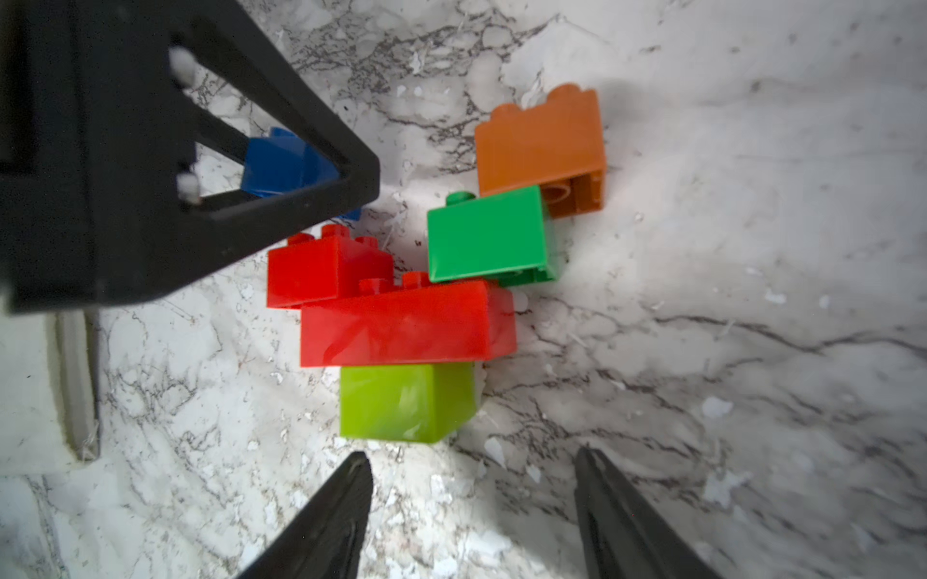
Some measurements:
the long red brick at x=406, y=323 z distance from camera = 9 centimeters
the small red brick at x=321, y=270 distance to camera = 10 centimeters
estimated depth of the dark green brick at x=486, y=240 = 8 centimeters
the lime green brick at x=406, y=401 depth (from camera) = 9 centimeters
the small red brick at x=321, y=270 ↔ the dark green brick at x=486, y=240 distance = 5 centimeters
